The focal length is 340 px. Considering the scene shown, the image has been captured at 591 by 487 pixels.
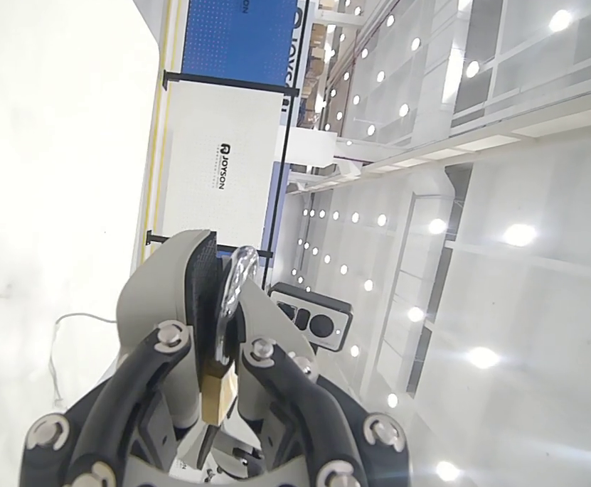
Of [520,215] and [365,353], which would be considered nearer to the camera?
[520,215]

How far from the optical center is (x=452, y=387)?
7.428 meters

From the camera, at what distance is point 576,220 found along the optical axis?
6046mm

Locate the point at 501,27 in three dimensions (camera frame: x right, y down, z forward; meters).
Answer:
(3.706, -3.911, 6.893)

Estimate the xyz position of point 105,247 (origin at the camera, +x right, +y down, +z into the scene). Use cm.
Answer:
(-27.9, 0.4, 46.2)

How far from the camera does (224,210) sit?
314.0 centimetres

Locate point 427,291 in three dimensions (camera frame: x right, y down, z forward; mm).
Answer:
(3010, 1135, 8521)

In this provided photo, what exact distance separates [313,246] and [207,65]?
626.5cm

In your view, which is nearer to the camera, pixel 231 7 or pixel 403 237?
pixel 231 7

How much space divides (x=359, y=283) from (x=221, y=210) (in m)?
6.329

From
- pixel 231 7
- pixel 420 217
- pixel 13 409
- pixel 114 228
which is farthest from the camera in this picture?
pixel 420 217

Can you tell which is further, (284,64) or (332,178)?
(332,178)

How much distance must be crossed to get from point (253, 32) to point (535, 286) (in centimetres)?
614.8

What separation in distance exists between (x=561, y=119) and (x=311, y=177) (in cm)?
480.8

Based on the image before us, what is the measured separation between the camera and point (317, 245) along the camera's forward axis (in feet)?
29.075

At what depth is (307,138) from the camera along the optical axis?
25.863 ft

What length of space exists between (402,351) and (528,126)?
5311 millimetres

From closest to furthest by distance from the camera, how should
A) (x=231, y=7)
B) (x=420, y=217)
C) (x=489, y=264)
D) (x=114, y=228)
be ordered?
(x=114, y=228)
(x=231, y=7)
(x=489, y=264)
(x=420, y=217)

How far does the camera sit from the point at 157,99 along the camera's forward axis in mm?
2753

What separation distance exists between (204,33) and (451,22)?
645.5cm

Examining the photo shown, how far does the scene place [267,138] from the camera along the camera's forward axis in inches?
121.36

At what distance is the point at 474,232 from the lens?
24.631 feet

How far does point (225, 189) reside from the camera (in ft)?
10.197
